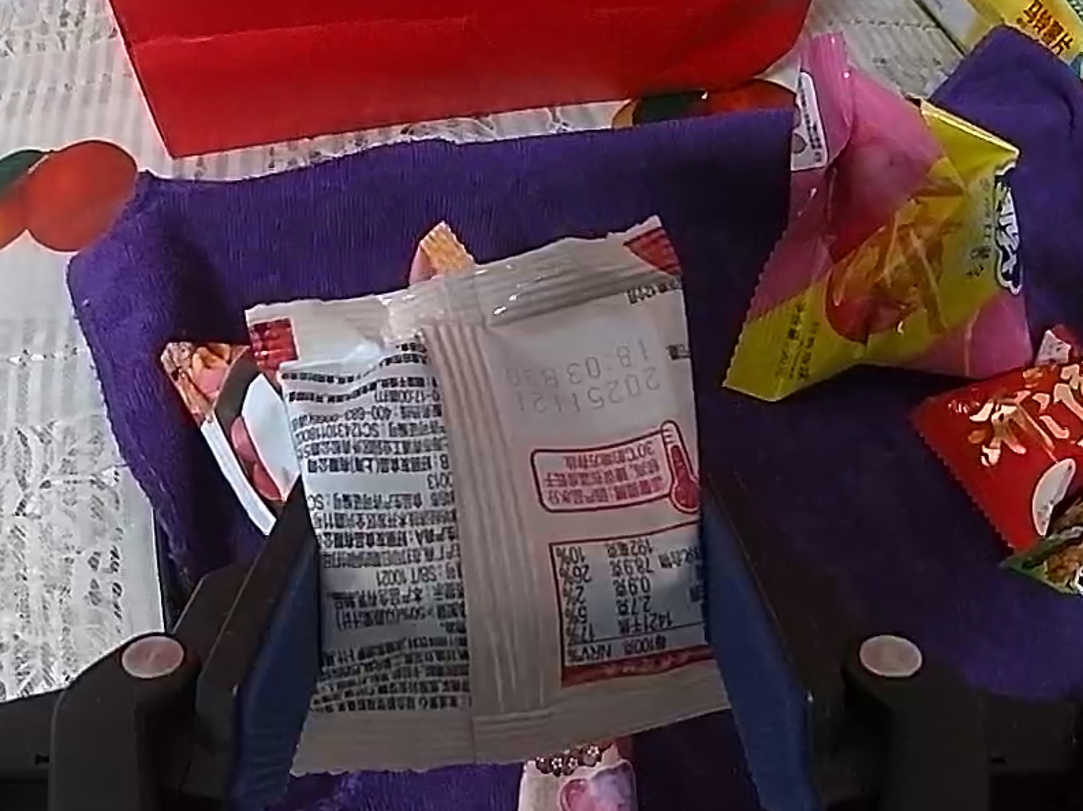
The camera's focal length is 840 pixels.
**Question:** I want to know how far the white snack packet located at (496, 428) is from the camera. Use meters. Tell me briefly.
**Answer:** The z-distance from the camera to the white snack packet located at (496, 428) is 0.112 meters.

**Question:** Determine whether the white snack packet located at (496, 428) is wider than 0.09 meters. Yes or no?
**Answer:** No.

